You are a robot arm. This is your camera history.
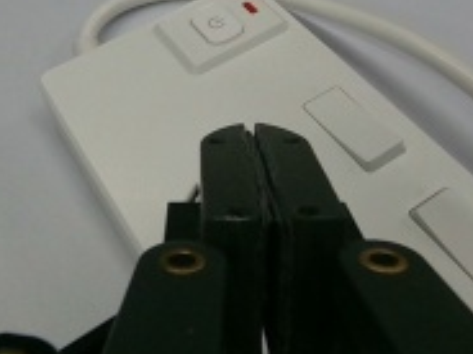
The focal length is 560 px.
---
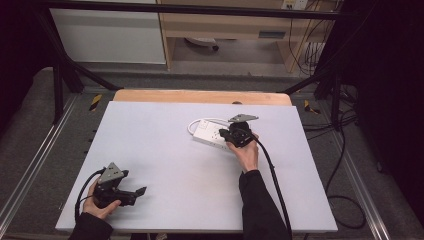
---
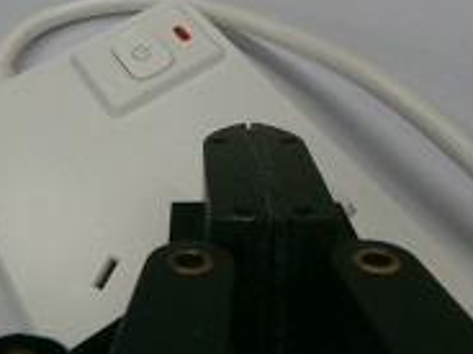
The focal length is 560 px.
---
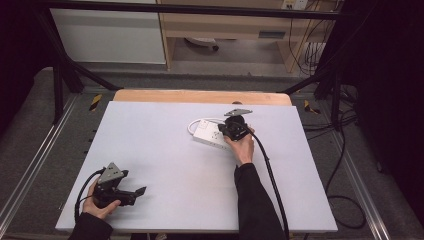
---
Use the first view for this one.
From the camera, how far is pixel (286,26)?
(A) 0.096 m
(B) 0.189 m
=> (B) 0.189 m
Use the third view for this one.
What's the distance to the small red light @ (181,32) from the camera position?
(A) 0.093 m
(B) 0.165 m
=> (B) 0.165 m
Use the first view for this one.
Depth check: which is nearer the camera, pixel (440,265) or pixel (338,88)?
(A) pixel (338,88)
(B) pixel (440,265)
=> (B) pixel (440,265)
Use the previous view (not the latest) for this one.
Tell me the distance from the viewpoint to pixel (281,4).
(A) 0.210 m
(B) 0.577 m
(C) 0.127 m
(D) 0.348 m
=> (A) 0.210 m
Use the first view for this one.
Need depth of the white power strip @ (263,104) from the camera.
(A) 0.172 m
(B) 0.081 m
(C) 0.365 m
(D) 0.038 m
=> (A) 0.172 m
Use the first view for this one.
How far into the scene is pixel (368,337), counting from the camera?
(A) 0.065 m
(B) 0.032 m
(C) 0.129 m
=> (A) 0.065 m
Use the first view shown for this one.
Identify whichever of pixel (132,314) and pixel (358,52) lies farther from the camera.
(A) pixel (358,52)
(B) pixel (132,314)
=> (A) pixel (358,52)
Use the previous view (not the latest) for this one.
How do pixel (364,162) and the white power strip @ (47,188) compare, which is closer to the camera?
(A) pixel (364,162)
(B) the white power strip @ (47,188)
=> (B) the white power strip @ (47,188)
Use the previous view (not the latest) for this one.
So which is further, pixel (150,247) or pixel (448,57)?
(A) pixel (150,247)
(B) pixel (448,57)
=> (B) pixel (448,57)
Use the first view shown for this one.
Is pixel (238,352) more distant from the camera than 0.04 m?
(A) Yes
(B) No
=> (A) Yes
